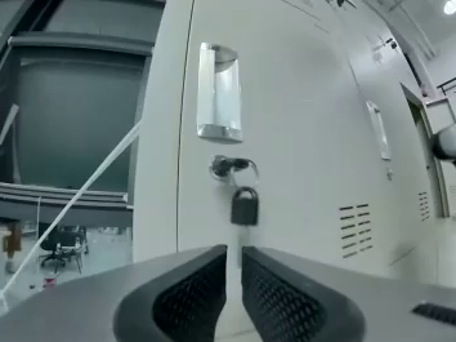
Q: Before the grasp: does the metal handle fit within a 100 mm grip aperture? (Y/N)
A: Y.
